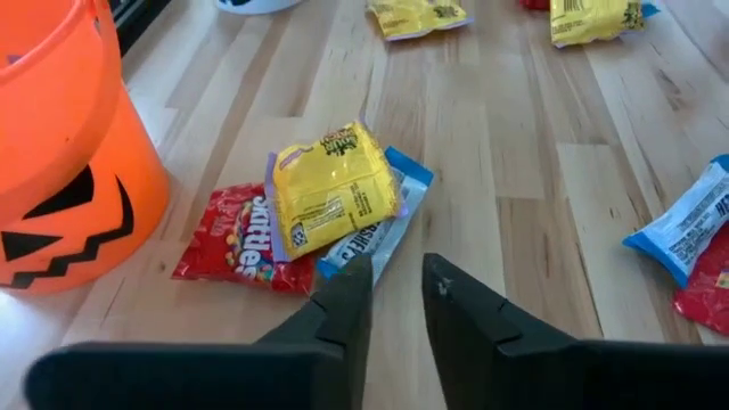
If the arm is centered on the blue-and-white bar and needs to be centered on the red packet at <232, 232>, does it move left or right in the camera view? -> left
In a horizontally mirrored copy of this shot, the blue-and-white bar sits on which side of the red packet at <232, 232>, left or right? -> left
